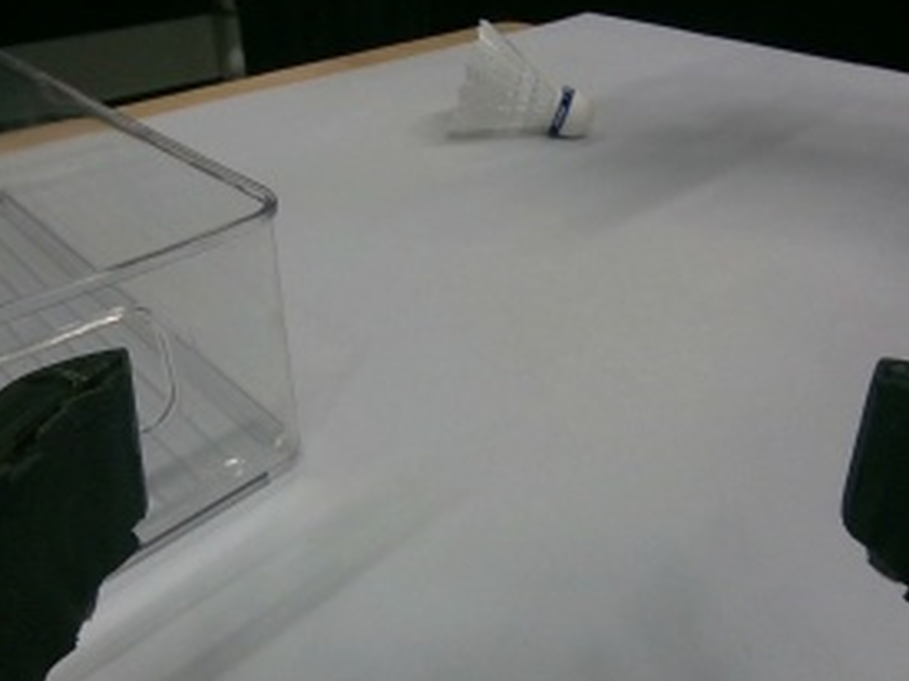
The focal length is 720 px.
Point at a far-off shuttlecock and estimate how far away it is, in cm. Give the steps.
Location: (513, 94)
Edges: (464, 76), (589, 120)
Span in the image = √((589 − 464)² + (120 − 76)²) = 133 px
Real span ≈ 7.5 cm
Distance = focal length × real span / span in the image = 720 × 7.5 / 133 = 40.6 cm
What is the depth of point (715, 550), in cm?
18.2
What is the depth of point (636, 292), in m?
0.28
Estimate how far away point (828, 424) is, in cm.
22.0
